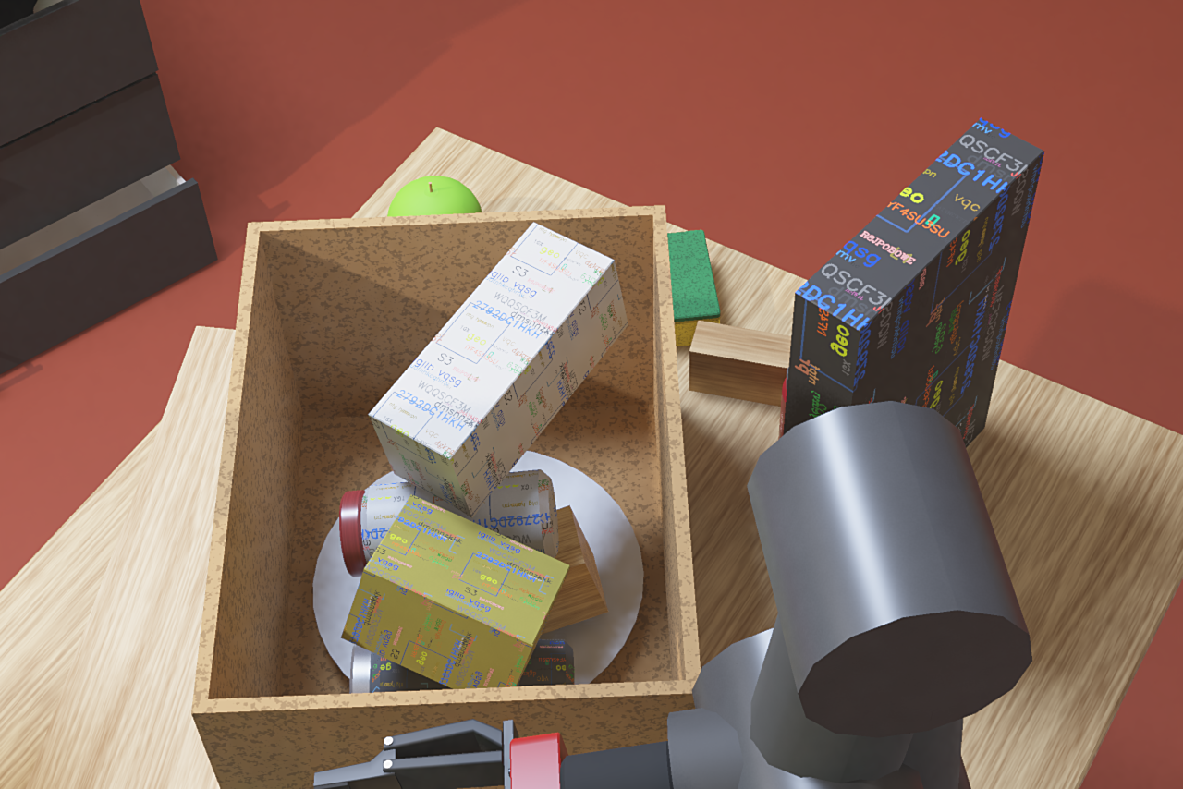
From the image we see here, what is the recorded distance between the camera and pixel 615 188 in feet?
8.85

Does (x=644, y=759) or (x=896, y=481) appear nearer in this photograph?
(x=896, y=481)

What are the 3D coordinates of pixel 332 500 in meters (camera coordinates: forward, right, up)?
(1.475, -0.202, -0.082)

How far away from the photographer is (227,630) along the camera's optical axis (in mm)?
1185

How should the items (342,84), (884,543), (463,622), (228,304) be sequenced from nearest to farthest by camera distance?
1. (884,543)
2. (463,622)
3. (228,304)
4. (342,84)

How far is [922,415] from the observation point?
88.6 cm

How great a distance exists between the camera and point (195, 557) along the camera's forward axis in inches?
57.01

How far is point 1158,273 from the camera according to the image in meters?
2.56

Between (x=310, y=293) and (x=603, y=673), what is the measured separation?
354 millimetres

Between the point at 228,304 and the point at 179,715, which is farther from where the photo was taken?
the point at 228,304

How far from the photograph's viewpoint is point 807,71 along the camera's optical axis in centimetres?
283.9

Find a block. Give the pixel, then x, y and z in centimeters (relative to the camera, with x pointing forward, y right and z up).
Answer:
(738, 362), at (149.8, 11.6, 2.5)

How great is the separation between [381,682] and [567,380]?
0.785ft

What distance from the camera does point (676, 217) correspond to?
2656 millimetres

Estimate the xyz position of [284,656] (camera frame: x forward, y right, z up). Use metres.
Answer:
(1.387, -0.225, -0.192)

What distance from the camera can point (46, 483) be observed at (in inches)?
94.26

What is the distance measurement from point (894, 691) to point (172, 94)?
221.0 cm

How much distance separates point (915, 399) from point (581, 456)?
29.0cm
